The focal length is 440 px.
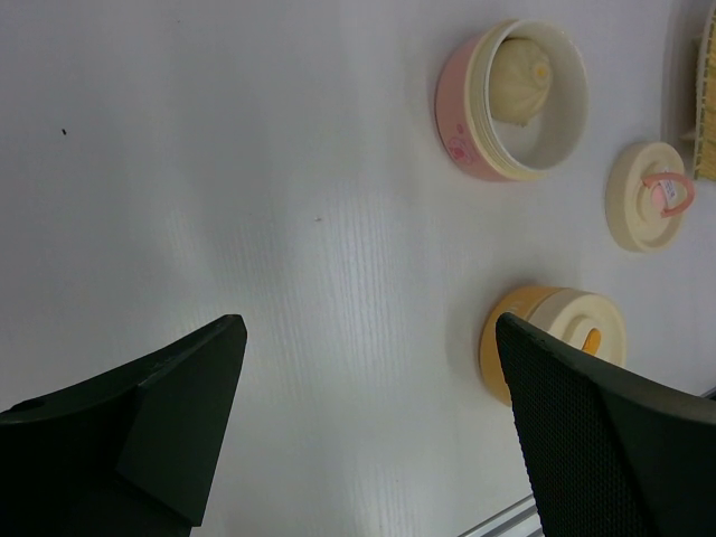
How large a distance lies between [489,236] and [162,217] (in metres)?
0.254

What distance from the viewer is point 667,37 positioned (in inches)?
18.20

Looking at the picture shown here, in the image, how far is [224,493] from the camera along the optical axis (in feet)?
0.943

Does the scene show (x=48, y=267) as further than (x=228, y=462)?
No

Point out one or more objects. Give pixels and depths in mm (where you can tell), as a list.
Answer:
- pink handle [678,179]: 442 mm
- orange tub [509,304]
- pink tub [476,106]: 296 mm
- pale cream bun [524,76]: 310 mm

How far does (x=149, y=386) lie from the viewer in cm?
8.9

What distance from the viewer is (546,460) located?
0.351ft

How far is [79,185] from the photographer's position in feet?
0.767

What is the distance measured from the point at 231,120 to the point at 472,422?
1.024ft

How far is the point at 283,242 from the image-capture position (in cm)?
29.0

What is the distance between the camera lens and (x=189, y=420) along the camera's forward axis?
10.8cm

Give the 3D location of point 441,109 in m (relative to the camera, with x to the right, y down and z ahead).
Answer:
(0.058, -0.119, 0.325)

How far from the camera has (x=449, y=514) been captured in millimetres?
384

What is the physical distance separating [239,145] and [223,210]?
0.042 metres

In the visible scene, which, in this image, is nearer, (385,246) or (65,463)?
(65,463)

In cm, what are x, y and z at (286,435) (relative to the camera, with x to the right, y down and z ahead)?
(-5.4, 11.6, 30.5)

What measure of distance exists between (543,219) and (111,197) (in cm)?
34.6

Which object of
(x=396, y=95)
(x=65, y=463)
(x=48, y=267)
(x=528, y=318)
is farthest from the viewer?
(x=528, y=318)
